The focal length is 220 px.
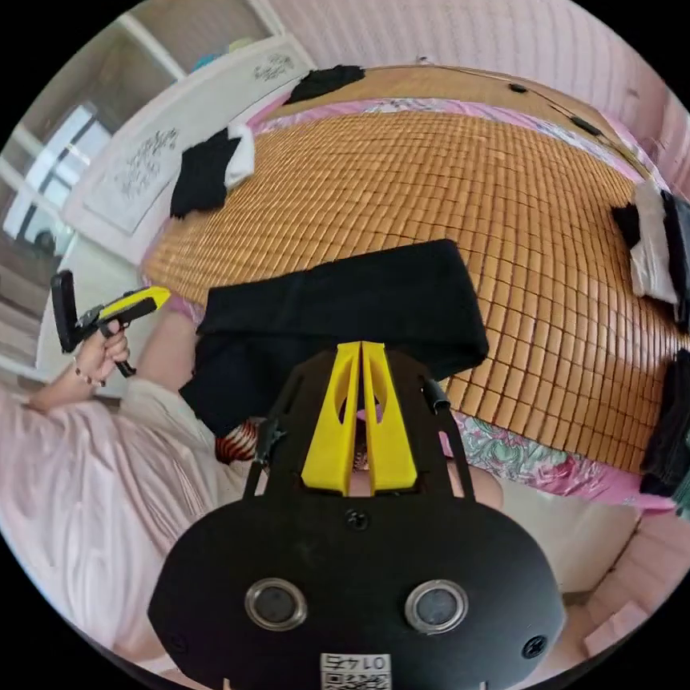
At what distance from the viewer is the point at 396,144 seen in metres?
0.481

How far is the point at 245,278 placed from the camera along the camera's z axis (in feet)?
1.598

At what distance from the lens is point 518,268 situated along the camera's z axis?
0.996ft

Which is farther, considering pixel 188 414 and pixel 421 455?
pixel 188 414

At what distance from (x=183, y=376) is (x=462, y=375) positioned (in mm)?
572

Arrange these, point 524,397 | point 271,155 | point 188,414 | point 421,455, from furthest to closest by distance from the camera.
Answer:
point 271,155 → point 188,414 → point 524,397 → point 421,455

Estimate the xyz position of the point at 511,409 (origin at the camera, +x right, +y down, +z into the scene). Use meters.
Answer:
(0.241, 0.094, 0.263)

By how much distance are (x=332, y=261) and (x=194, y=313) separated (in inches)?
15.87

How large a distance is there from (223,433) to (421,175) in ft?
2.322

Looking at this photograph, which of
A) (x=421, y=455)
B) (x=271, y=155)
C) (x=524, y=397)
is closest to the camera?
(x=421, y=455)

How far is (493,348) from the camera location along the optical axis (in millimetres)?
292

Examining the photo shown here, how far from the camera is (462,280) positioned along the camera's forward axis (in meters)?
0.312

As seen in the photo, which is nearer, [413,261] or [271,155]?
[413,261]

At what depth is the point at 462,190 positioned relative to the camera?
1.246 ft

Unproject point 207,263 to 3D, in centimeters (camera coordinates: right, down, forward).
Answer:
(-40.7, -23.6, 56.7)

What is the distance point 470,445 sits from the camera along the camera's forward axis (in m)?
0.283

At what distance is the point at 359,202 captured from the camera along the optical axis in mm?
451

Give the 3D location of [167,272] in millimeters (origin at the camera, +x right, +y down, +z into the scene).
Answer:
(-664, -265, 661)

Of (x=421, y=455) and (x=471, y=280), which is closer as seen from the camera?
(x=421, y=455)

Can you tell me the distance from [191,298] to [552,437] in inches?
33.74

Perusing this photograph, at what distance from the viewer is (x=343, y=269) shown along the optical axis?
39.0 cm

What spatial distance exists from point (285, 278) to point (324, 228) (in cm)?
14.3

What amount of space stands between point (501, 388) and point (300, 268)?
42.0 cm
